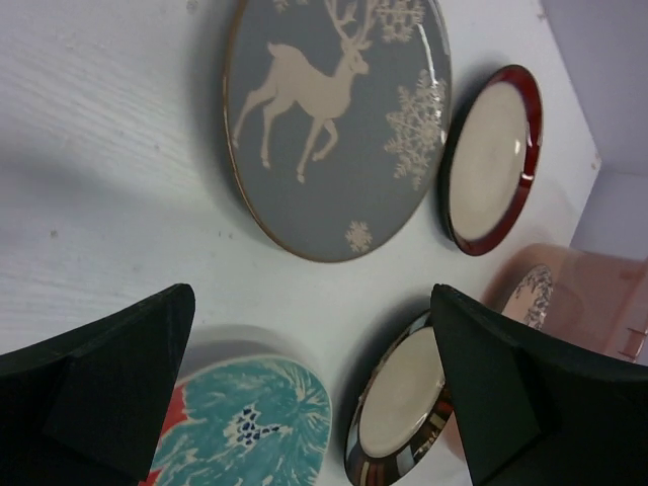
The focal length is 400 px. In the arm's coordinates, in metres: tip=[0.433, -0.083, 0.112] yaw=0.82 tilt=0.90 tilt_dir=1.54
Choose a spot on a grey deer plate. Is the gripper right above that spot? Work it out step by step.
Grey deer plate: at (338, 85)
Where the gripper would land: (191, 233)
Offset right in the image ~ 0.112 m
Offset up in the image ~ 0.080 m
Image right, in the arm's axes = (cos(yaw), sin(yaw)) = (cos(0.82), sin(0.82)) = (0.682, 0.731)
Image up, in the arm's axes = (-sin(yaw), cos(yaw)) = (-0.731, 0.682)
Move = offset right * image right + offset up * image up = 0.112 * (0.682, 0.731) + 0.080 * (-0.731, 0.682) = (0.018, 0.136) m
New position = tip + move = (0.433, -0.083) + (0.018, 0.136) = (0.451, 0.053) m
Distance to move = sqrt(0.018**2 + 0.136**2) = 0.137 m
Lined up (within 0.02 m)? 0.137 >= 0.02, so no
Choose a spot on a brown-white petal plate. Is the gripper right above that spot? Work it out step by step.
Brown-white petal plate: at (403, 410)
Where the gripper would land: (191, 233)
Offset right in the image ~ 0.225 m
Offset up in the image ~ -0.265 m
Image right, in the arm's axes = (cos(yaw), sin(yaw)) = (cos(0.82), sin(0.82)) = (0.682, 0.731)
Image up, in the arm's axes = (-sin(yaw), cos(yaw)) = (-0.731, 0.682)
Move = offset right * image right + offset up * image up = 0.225 * (0.682, 0.731) + (-0.265) * (-0.731, 0.682) = (0.347, -0.016) m
New position = tip + move = (0.433, -0.083) + (0.347, -0.016) = (0.780, -0.099) m
Distance to move = sqrt(0.347**2 + (-0.016)**2) = 0.347 m
Lined up (within 0.02 m)? 0.347 >= 0.02, so no
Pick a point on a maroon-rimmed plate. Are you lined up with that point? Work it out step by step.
Maroon-rimmed plate: at (487, 174)
Where the gripper would land: (191, 233)
Offset right in the image ~ 0.332 m
Offset up in the image ~ -0.004 m
Image right, in the arm's axes = (cos(yaw), sin(yaw)) = (cos(0.82), sin(0.82)) = (0.682, 0.731)
Image up, in the arm's axes = (-sin(yaw), cos(yaw)) = (-0.731, 0.682)
Move = offset right * image right + offset up * image up = 0.332 * (0.682, 0.731) + (-0.004) * (-0.731, 0.682) = (0.229, 0.240) m
New position = tip + move = (0.433, -0.083) + (0.229, 0.240) = (0.662, 0.157) m
Distance to move = sqrt(0.229**2 + 0.240**2) = 0.332 m
Lined up (within 0.02 m)? 0.332 >= 0.02, so no
